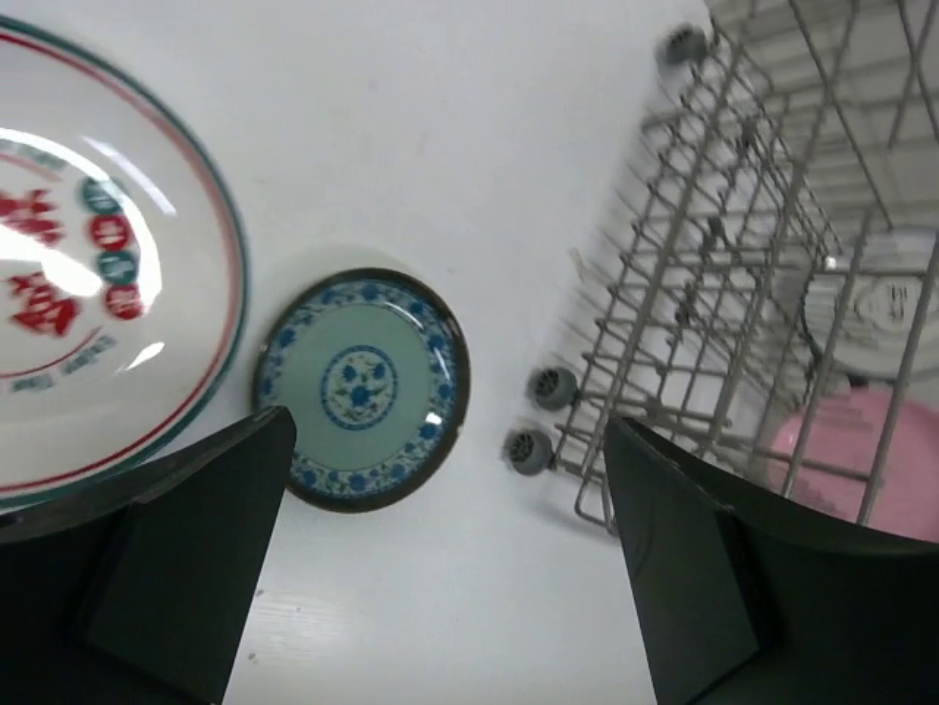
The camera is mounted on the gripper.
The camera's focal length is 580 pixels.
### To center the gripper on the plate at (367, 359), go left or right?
left

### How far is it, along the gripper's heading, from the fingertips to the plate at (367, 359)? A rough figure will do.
6 inches

